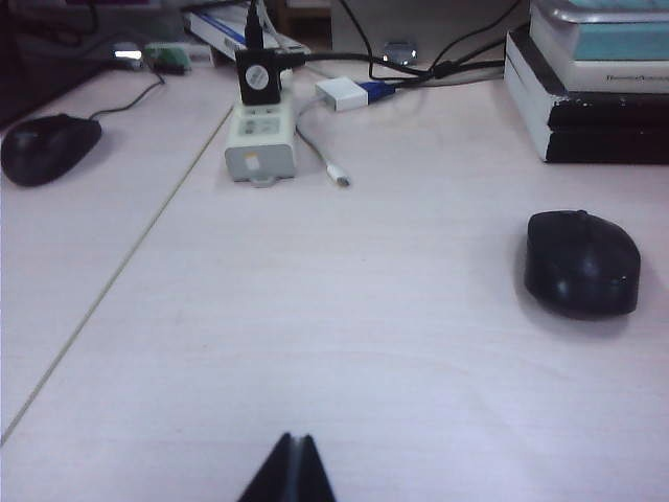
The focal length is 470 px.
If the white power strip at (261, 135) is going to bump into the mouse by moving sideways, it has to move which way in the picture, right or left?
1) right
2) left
1) right

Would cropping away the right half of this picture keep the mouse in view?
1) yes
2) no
2) no

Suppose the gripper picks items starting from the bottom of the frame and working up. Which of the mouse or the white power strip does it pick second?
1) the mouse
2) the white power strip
2) the white power strip

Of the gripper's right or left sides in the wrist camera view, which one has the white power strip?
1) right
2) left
2) left

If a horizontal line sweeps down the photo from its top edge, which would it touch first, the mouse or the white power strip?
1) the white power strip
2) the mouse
1) the white power strip

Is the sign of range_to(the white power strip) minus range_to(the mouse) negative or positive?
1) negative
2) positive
2) positive

